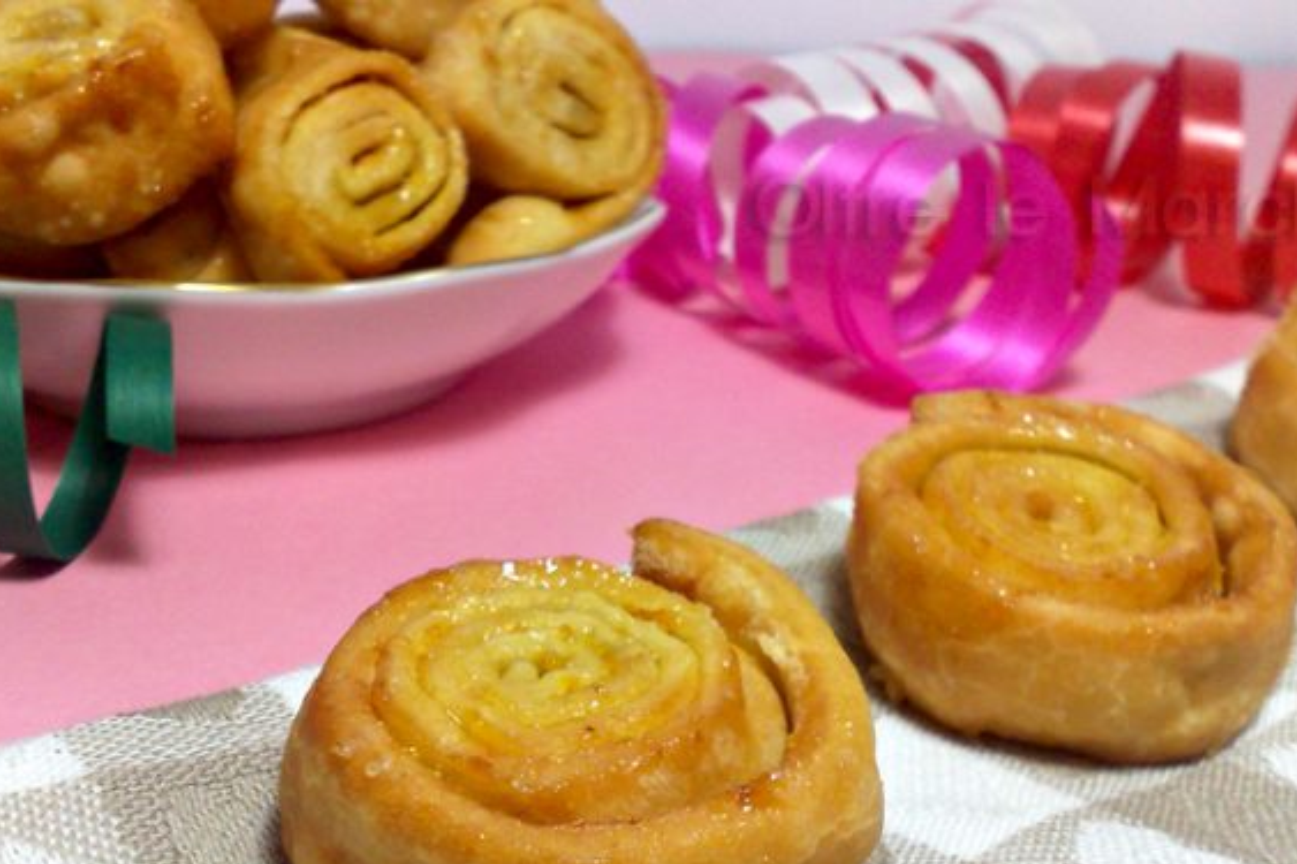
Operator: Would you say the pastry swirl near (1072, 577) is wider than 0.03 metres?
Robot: yes
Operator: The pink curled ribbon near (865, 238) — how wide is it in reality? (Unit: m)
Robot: 0.042 metres
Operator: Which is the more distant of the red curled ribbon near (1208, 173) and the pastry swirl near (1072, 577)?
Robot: the red curled ribbon
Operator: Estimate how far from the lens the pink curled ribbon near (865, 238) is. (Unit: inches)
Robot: 17.3 inches
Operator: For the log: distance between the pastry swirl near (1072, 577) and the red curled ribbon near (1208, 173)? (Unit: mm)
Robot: 170 millimetres
